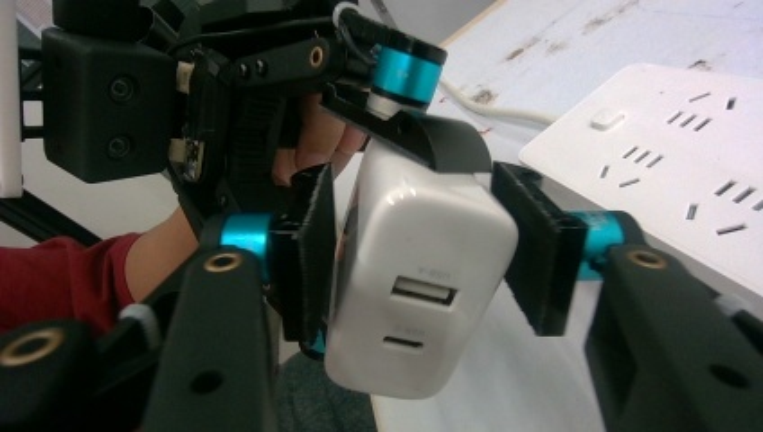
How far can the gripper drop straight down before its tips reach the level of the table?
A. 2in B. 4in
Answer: B
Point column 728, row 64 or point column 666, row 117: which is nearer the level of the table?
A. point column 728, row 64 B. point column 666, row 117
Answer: A
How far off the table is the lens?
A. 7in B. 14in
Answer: A
